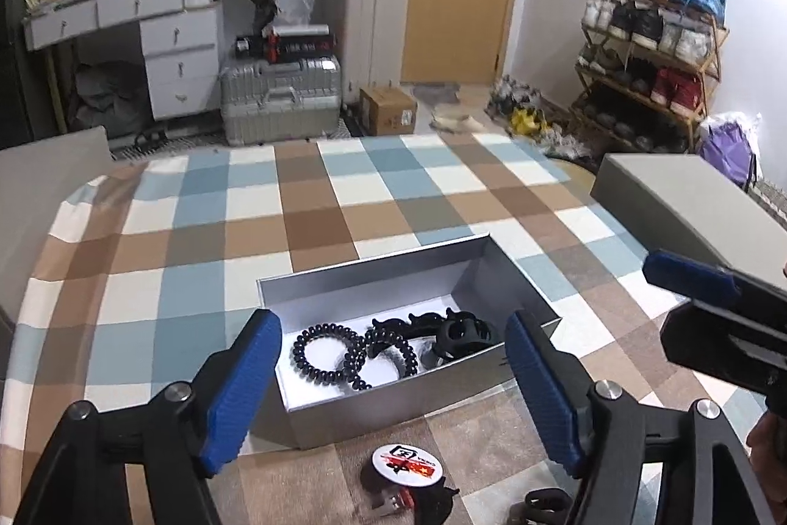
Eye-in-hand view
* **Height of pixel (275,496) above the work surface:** 0.0 inches
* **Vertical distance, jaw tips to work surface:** 5.4 inches
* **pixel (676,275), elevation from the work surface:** 5.8 inches
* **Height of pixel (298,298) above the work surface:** 1.6 inches
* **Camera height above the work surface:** 9.5 inches
